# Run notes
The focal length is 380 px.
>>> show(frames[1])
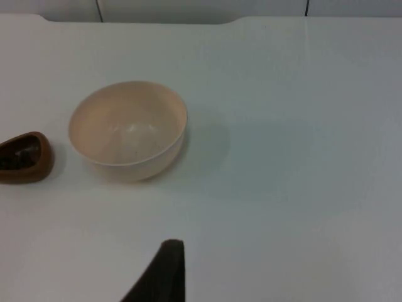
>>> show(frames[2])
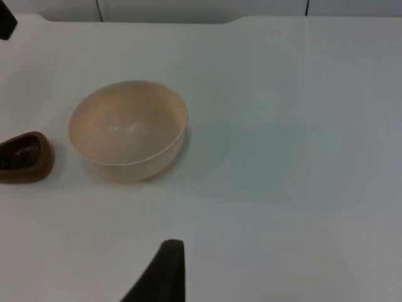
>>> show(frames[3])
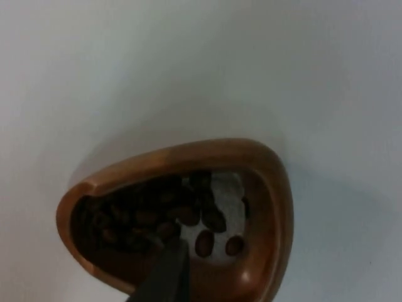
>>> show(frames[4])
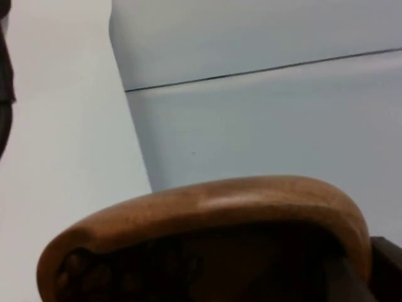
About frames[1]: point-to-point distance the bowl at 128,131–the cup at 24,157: 14.1 centimetres
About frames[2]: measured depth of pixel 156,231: 43.9 centimetres
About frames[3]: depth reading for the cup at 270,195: 14.5 centimetres
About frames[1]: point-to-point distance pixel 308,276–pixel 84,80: 45.9 centimetres
